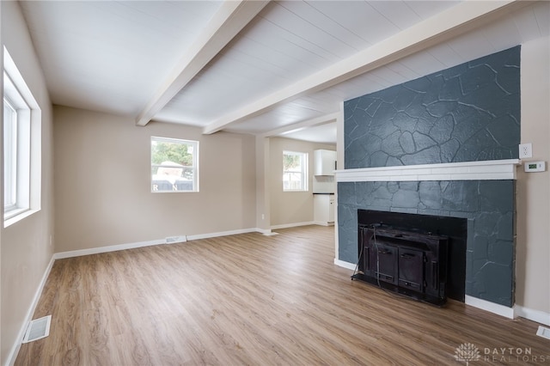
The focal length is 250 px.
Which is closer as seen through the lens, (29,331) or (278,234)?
(29,331)

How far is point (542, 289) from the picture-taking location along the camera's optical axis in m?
2.27

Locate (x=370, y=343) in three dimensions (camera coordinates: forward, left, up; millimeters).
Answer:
(1976, -750, -1255)

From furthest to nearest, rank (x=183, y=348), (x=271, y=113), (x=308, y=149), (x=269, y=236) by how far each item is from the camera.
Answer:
(x=308, y=149), (x=269, y=236), (x=271, y=113), (x=183, y=348)

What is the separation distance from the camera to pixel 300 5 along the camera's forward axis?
1.88m

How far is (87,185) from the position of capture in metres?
4.51

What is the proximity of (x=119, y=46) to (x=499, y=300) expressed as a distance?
443cm

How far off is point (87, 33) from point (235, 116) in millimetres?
2552

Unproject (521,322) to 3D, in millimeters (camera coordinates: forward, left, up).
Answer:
(2275, -2220, -1259)

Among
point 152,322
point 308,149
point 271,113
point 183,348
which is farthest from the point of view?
point 308,149

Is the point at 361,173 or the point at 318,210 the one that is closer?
the point at 361,173

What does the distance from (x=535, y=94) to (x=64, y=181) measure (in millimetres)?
6331

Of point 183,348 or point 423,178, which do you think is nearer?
point 183,348

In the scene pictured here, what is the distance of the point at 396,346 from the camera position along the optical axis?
6.34 ft

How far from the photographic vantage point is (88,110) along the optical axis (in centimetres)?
452

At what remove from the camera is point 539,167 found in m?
2.28

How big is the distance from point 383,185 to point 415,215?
1.80 ft

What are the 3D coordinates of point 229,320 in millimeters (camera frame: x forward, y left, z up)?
(2316, 422, -1258)

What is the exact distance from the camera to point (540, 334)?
208 cm

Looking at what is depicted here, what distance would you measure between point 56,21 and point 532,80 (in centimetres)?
420

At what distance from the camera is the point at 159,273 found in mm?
3502

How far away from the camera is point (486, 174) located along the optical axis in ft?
8.24

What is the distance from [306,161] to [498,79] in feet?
18.0
